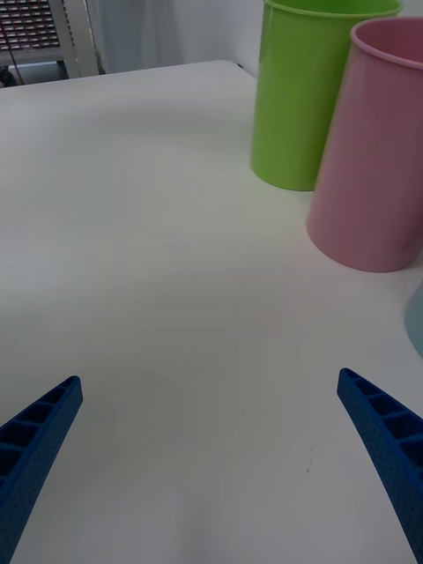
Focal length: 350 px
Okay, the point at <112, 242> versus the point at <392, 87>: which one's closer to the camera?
Going with the point at <392, 87>.
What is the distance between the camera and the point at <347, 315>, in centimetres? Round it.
Close to 37 centimeters.
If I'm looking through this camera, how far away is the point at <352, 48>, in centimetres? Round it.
32 centimeters or so.
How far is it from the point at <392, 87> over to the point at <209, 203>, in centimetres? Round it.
The distance is about 27 centimeters.
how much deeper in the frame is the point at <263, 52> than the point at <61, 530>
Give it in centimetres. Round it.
I'd say 20 centimeters.
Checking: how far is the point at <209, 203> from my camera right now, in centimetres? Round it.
50 centimeters or so.
